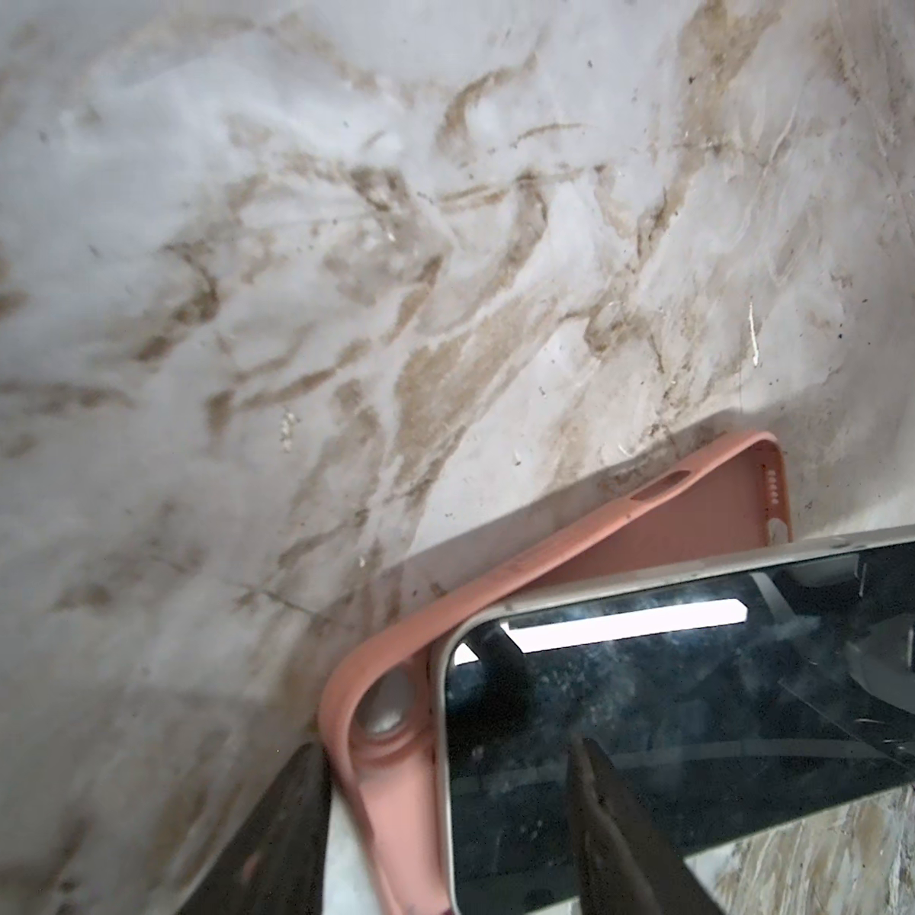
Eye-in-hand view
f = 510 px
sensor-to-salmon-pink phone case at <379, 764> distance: 10.0 cm
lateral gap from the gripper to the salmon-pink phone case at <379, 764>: 1.3 cm left
